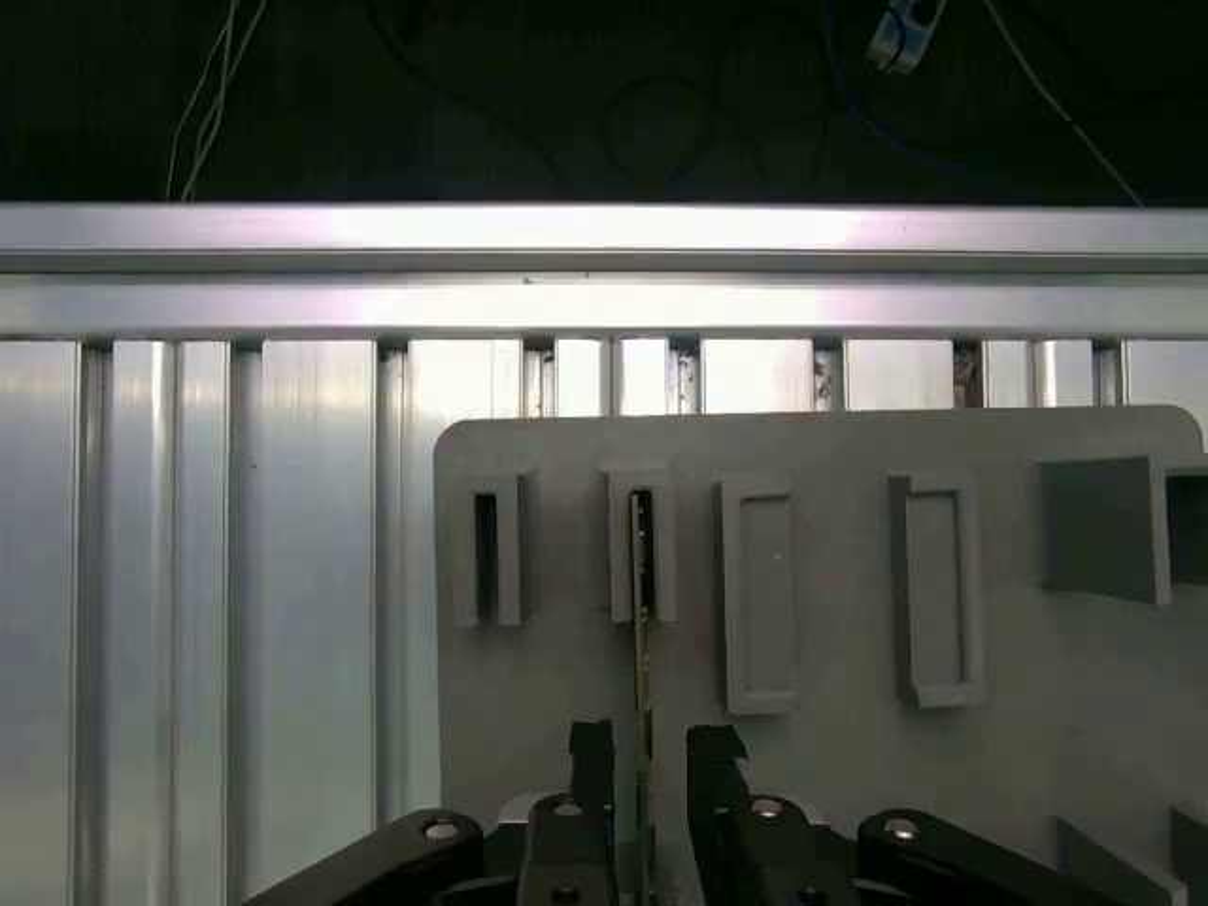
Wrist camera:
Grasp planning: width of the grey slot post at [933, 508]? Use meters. 0.02 meters
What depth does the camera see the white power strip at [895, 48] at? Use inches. 41 inches
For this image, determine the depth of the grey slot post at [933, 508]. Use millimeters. 189 millimeters
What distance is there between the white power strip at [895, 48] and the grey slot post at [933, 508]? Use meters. 1.10 meters
